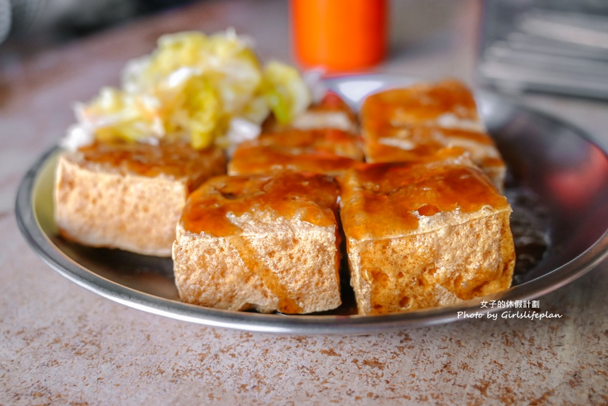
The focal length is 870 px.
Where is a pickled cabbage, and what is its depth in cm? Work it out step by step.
Pixel: (193, 93)
Edges: (76, 111), (301, 77)
Apparent size = √((301 − 76)² + (111 − 77)²) = 228 px
Actual size ≈ 8.7 cm
Distance = focal length × actual size ÷ apparent size = 870 × 8.7 ÷ 228 = 33.2 cm
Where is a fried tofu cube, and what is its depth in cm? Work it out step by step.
Pixel: (424, 235)
Edges: (342, 225), (513, 245)
Apparent size = √((513 − 342)² + (245 − 225)²) = 172 px
Actual size ≈ 5.0 cm
Distance = focal length × actual size ÷ apparent size = 870 × 5.0 ÷ 172 = 25.3 cm
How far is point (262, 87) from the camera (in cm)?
34.8
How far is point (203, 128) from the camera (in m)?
0.315
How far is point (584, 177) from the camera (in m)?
0.305
